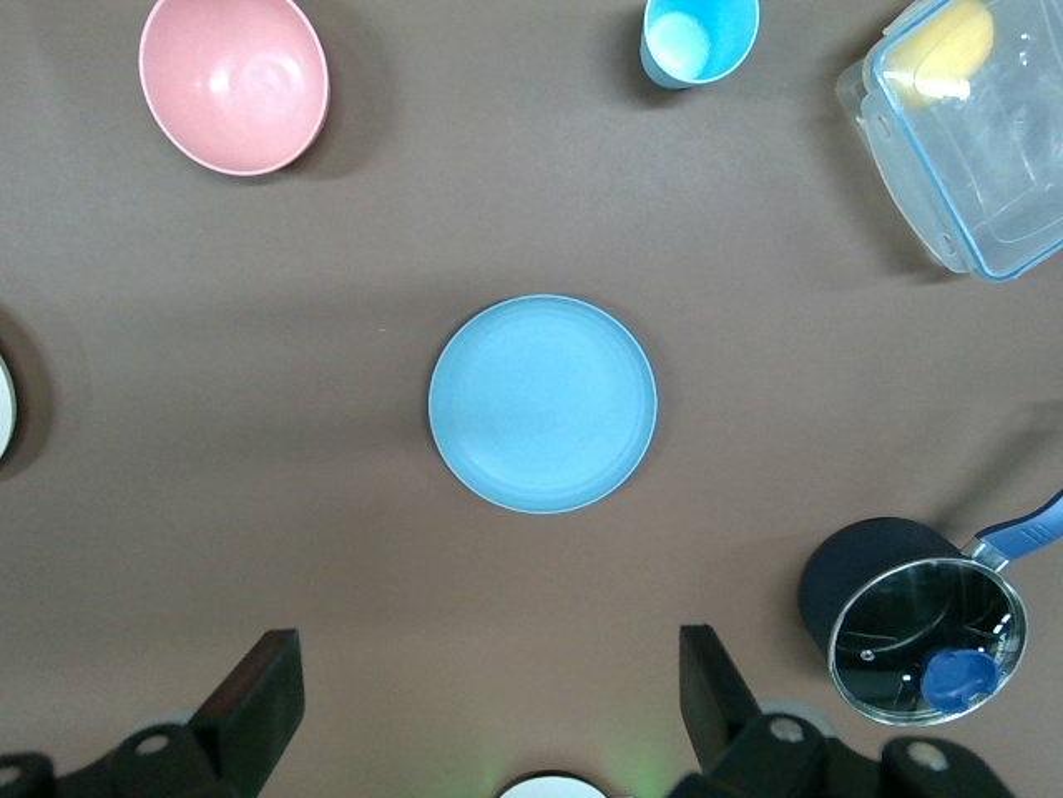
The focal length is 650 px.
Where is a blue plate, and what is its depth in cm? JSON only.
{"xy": [543, 391], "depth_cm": 57.9}
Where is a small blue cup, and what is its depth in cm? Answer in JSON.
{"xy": [695, 40], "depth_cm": 49.7}
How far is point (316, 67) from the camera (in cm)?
48.7
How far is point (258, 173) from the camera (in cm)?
48.9
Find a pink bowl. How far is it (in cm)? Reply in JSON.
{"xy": [235, 73], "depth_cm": 50.1}
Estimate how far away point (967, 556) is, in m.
0.56
